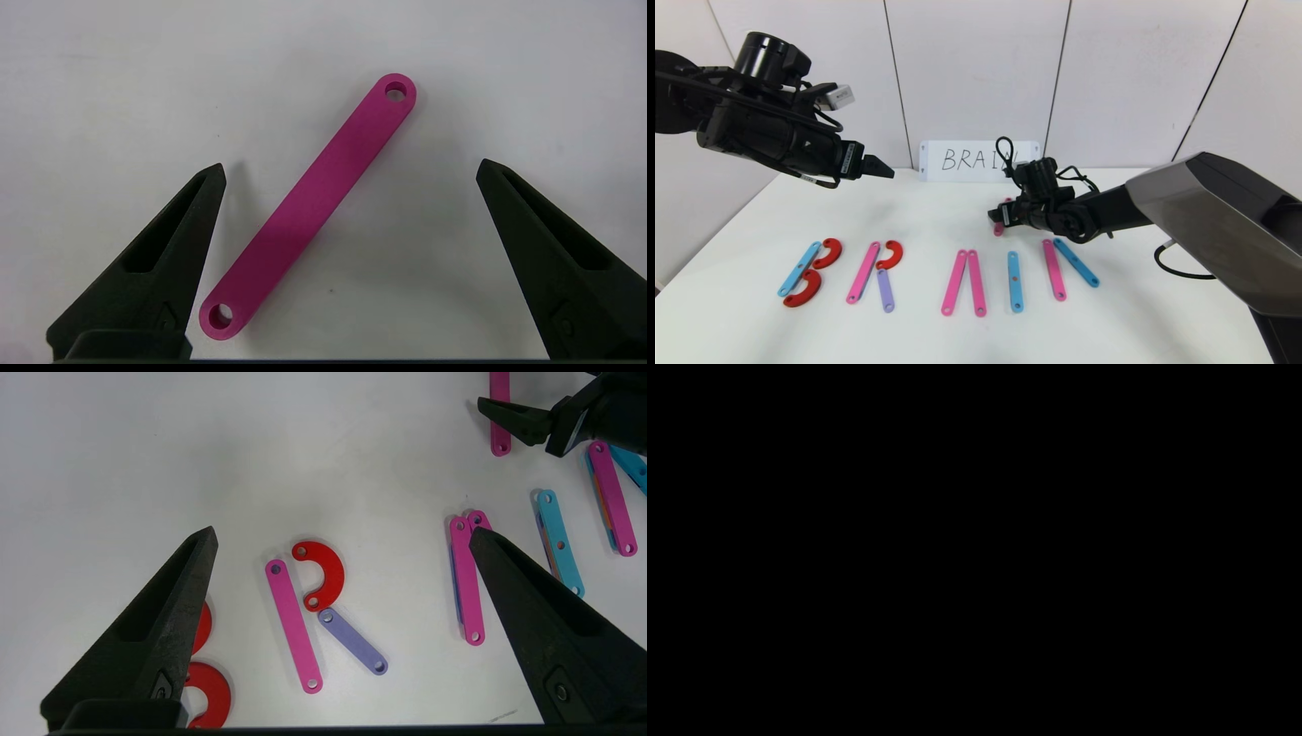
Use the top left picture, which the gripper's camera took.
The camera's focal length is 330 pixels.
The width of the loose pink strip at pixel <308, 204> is 18 mm.
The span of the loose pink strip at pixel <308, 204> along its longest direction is 128 mm.
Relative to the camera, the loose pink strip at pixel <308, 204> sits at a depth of 129 mm.
